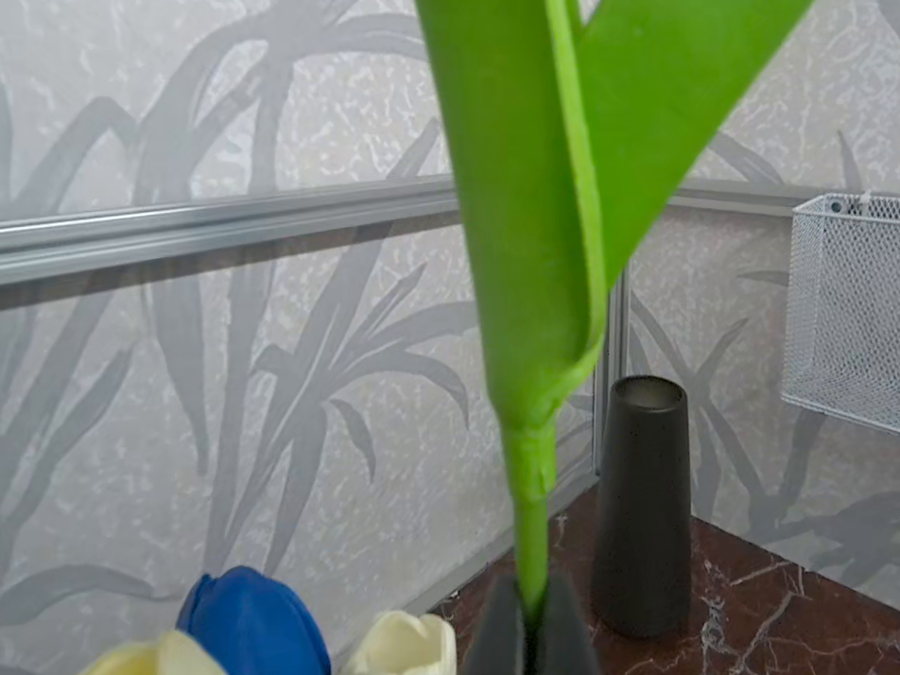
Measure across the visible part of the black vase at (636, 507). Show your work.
Real size: about 8.4 cm
Edge pixels: (597, 507), (690, 507)
Apparent size = 690 - 597 = 93 px
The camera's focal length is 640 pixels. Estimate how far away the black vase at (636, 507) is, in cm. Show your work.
Distance from the camera = focal length * real size / apparent size = 640 * 8.4 / 93 = 57.8 cm
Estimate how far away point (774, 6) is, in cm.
6.6
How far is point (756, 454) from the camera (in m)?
0.767
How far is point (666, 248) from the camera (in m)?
0.804
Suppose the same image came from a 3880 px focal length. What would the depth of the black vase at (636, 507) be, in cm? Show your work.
Distance from the camera = focal length * real size / apparent size = 3880 * 8.4 / 93 = 350.5 cm
